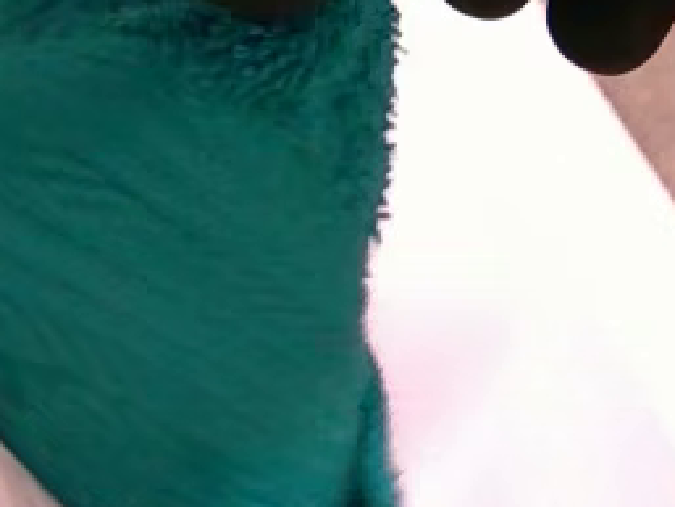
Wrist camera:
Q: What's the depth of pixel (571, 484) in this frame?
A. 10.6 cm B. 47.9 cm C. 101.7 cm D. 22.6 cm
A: B
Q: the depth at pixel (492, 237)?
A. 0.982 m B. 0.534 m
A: B
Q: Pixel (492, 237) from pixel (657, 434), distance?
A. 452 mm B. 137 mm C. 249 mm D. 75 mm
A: B
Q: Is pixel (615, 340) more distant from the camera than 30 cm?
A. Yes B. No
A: A
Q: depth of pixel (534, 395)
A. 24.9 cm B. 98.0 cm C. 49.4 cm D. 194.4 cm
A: C
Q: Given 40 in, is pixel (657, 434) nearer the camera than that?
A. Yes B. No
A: A
